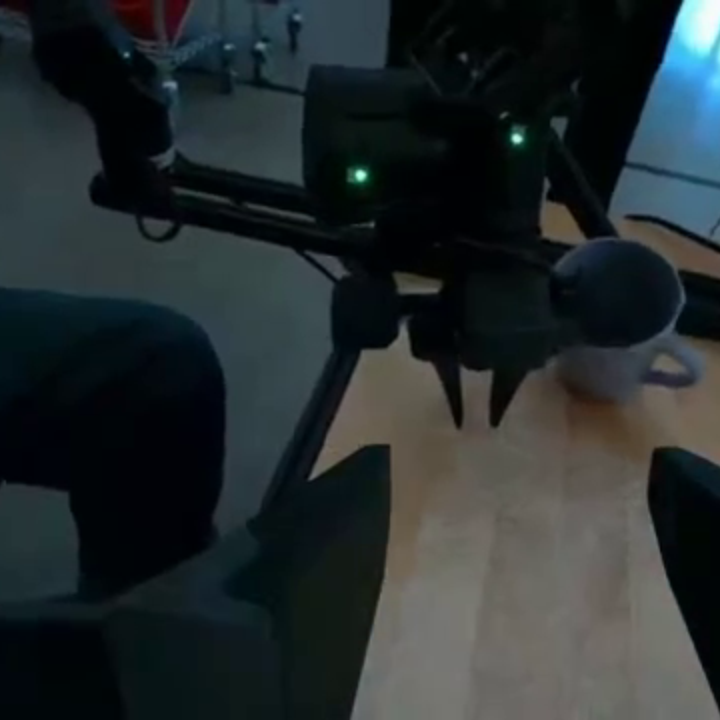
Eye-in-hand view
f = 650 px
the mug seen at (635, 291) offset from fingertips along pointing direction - 29.8 centimetres.
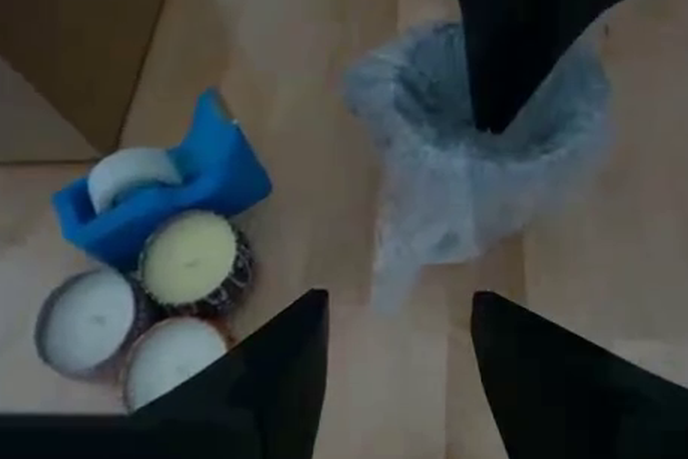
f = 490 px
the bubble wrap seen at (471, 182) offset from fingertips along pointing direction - 9.5 centimetres.
